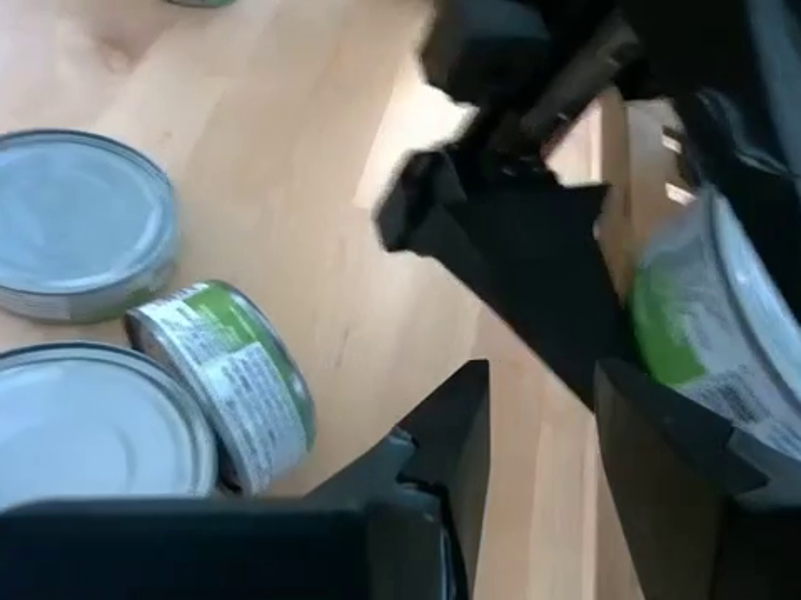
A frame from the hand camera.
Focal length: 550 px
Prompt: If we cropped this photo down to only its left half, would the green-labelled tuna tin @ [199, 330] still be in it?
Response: yes

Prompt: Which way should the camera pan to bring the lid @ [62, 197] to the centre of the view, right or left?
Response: left

